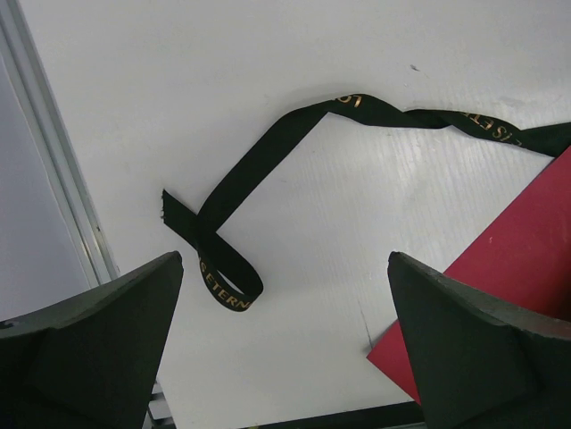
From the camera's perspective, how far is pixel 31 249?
322 millimetres

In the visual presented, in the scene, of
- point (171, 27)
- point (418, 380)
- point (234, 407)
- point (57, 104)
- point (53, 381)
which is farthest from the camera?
point (234, 407)

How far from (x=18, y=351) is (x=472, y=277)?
295mm

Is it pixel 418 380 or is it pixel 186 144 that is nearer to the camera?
pixel 418 380

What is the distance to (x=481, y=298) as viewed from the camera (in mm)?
92

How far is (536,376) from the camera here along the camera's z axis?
6.0cm

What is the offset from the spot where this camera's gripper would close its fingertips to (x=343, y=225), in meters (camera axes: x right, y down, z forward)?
(0.047, -0.013, 0.138)

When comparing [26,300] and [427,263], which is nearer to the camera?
[427,263]

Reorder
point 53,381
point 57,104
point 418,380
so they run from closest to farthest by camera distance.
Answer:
1. point 53,381
2. point 418,380
3. point 57,104

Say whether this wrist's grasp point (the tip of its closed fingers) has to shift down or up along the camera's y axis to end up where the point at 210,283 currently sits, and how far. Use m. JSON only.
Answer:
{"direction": "down", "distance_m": 0.034}

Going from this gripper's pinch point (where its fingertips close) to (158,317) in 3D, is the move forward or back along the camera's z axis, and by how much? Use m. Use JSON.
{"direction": "back", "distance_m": 0.026}

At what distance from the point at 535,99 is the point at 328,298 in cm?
21.7

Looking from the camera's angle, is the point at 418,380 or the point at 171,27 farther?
the point at 171,27

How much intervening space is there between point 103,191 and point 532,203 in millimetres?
354

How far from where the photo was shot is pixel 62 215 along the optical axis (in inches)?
13.09

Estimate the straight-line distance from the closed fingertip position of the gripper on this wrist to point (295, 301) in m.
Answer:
0.165

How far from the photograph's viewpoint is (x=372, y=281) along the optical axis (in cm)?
29.2

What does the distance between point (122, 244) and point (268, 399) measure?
19.8 cm

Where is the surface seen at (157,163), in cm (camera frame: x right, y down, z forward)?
(-11.1, -4.9, 30.0)

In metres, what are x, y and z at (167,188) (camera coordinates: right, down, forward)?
(-0.104, -0.028, 0.303)

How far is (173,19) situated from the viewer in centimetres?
27.6

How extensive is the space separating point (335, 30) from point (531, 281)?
24.7 centimetres

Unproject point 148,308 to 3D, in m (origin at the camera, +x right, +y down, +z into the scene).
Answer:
(-0.046, 0.029, 0.115)

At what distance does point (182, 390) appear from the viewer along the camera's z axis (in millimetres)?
339

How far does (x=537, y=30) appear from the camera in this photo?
0.243m

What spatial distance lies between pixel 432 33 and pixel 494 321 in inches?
9.62

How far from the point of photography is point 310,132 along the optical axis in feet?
0.909
